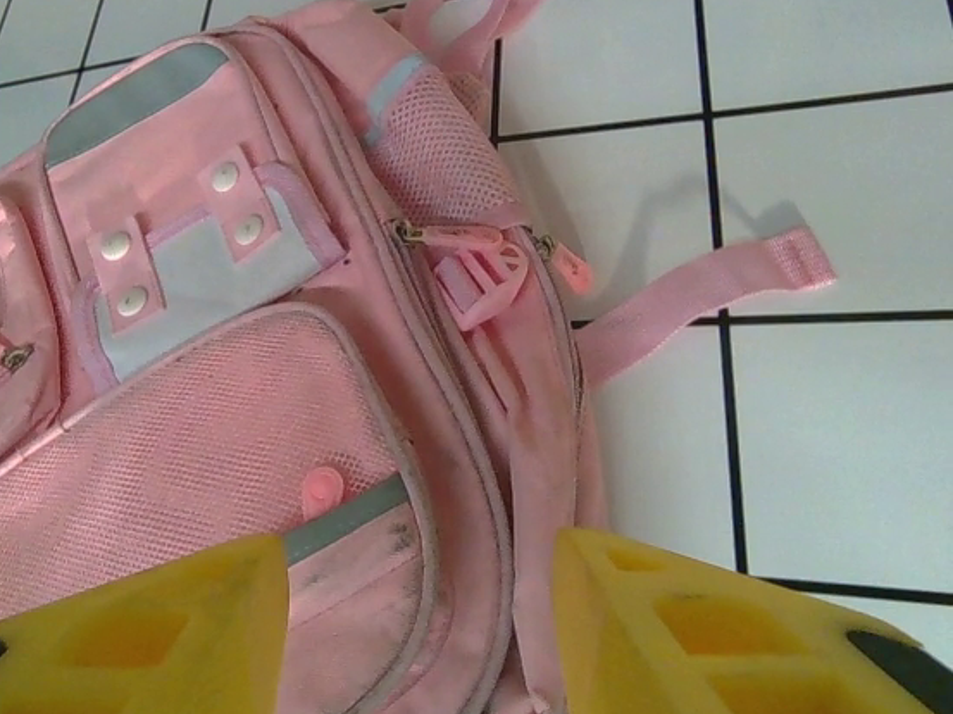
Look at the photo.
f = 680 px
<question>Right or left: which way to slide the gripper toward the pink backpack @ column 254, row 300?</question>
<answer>left</answer>
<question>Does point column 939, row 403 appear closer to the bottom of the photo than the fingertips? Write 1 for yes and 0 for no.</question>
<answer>0</answer>
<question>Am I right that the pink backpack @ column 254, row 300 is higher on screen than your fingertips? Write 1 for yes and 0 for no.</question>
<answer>1</answer>
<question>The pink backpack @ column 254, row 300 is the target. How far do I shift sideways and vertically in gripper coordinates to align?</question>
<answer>0.062 m left / 0.045 m down</answer>
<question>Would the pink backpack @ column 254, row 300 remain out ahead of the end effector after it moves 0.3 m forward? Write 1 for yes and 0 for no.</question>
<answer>0</answer>
